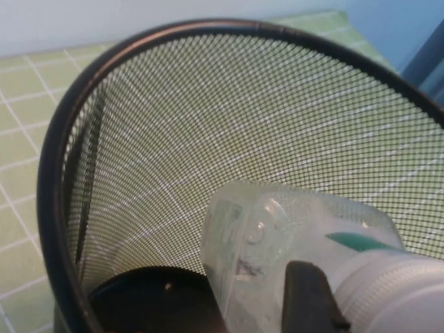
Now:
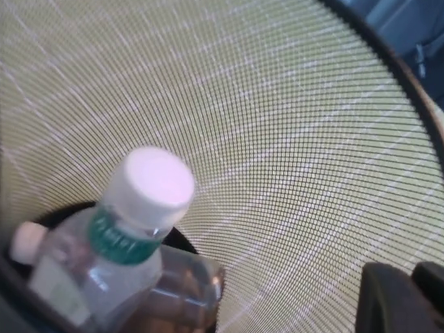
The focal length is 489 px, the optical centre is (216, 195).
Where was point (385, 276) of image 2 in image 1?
on the gripper
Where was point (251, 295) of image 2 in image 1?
out of view
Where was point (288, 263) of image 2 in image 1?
out of view
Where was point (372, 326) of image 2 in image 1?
on the gripper
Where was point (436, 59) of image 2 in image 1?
out of view
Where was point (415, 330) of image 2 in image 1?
on the gripper
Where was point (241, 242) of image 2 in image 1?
hidden
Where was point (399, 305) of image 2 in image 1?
on the gripper
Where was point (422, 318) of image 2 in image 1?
on the gripper
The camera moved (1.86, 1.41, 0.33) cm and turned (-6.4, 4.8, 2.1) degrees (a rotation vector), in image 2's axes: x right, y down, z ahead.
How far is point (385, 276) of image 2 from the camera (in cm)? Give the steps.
Same point in image 1: it moves with the camera, so can't triangulate
Depth by eye ~ 10.2 cm
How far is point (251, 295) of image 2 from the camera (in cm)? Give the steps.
Same point in image 1: out of view, so can't triangulate
Depth by eye ~ 44.3 cm
